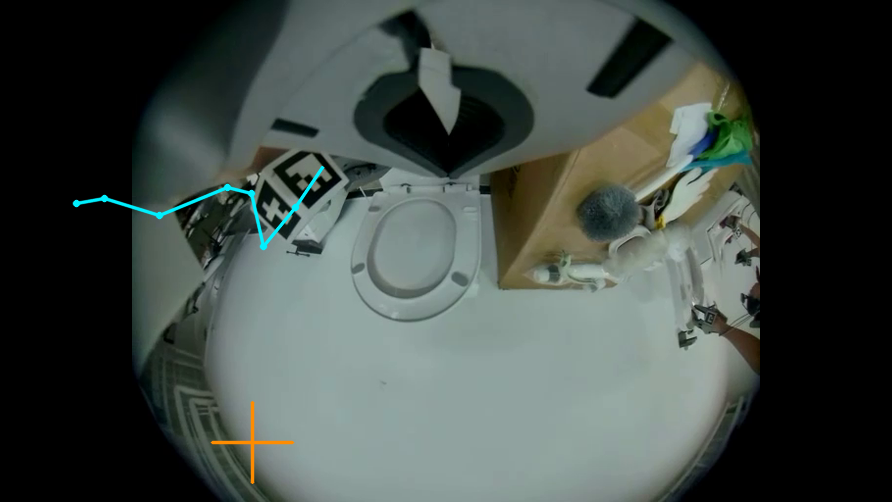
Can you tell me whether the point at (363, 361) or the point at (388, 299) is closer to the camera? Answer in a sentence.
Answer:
Checking the point at (363, 361) against the point at (388, 299), the one with less depth is the point at (388, 299).
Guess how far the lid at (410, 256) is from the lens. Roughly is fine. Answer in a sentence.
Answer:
From the lens, the lid at (410, 256) is about 376 millimeters away.
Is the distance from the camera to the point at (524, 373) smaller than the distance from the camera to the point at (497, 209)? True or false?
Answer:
true
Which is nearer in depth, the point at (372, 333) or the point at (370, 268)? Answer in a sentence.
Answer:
Of the point at (372, 333) and the point at (370, 268), the one in front from the camera's view is the point at (370, 268).
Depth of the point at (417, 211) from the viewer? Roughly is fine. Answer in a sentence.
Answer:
The range from the camera to the point at (417, 211) is 436 millimeters.
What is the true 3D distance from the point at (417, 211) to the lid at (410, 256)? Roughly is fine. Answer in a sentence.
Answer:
Going straight from the point at (417, 211) to the lid at (410, 256) covers 148 millimeters.
